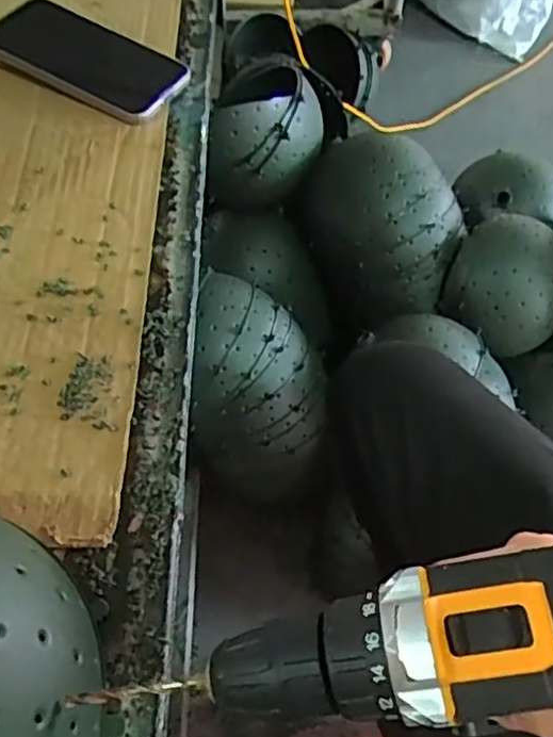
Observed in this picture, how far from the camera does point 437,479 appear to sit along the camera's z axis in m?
0.528

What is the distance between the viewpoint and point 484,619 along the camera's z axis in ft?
0.789

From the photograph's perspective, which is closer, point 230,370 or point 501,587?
point 501,587

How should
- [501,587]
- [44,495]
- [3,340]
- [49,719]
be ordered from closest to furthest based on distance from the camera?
[501,587] < [49,719] < [44,495] < [3,340]

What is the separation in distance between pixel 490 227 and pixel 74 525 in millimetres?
827

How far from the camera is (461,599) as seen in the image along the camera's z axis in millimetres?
246

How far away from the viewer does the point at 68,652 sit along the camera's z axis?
0.312 meters

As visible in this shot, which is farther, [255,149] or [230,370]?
[255,149]

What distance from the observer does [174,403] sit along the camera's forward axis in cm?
43.7

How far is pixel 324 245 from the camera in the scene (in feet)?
3.596

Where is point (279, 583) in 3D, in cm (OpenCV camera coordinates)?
(0.5, 33.9, 110.6)

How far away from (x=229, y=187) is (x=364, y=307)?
0.888ft

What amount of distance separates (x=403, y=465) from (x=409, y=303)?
565 mm

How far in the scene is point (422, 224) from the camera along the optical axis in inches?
40.69

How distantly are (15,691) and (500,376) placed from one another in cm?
81.1

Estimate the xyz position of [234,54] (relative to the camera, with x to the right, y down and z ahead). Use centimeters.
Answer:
(-11.2, -84.1, 198.6)

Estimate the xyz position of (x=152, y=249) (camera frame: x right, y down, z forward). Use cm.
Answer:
(-8.8, -8.4, 51.4)

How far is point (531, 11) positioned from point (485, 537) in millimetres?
2026

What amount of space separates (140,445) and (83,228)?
0.185 metres

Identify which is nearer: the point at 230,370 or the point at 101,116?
the point at 101,116

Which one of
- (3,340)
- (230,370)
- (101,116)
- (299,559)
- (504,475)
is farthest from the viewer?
(299,559)

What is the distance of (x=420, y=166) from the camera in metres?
1.042

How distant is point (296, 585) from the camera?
3.642ft
